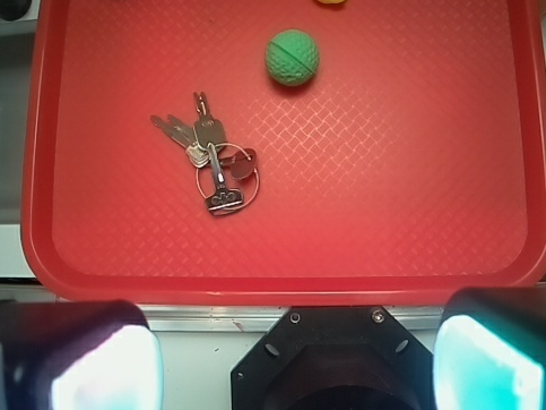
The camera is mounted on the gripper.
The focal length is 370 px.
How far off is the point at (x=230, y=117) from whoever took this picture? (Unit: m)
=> 0.305 m
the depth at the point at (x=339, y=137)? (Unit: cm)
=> 30.0 cm
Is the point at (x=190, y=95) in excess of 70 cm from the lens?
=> no
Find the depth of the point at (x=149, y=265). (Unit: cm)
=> 30.2 cm
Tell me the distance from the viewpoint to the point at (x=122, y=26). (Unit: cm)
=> 31.5 cm
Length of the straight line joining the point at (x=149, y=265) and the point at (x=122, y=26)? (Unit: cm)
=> 20.6 cm
